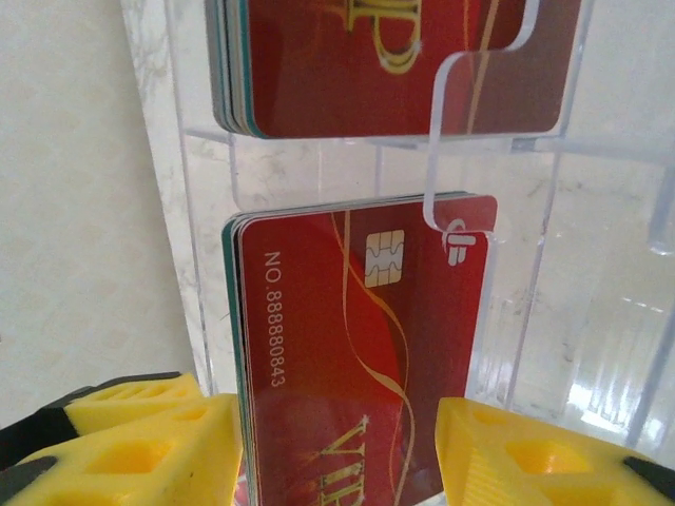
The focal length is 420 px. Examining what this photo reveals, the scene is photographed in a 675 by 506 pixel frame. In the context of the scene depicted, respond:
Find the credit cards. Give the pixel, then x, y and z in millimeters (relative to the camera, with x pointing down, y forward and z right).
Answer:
[359,348], at (19, 87, 5)

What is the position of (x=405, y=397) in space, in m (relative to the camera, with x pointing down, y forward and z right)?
(0.034, 0.098, 0.016)

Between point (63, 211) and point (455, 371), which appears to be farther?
point (63, 211)

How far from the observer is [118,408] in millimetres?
131

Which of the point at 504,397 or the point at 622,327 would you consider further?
the point at 504,397

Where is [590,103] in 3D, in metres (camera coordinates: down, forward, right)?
(-0.041, 0.109, 0.067)

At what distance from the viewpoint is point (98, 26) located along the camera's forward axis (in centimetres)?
48.9

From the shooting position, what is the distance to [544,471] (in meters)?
0.072

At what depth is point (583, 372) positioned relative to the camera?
0.412ft

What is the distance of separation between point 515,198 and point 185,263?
1.345 feet

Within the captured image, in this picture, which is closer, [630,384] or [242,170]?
[630,384]

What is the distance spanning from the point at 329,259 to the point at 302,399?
30 mm

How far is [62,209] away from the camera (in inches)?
18.70

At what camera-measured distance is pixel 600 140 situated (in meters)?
0.109

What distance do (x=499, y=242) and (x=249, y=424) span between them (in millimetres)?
100

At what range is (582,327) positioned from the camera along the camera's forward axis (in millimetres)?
123

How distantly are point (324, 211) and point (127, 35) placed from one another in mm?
565

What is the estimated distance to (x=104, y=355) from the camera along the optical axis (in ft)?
1.652
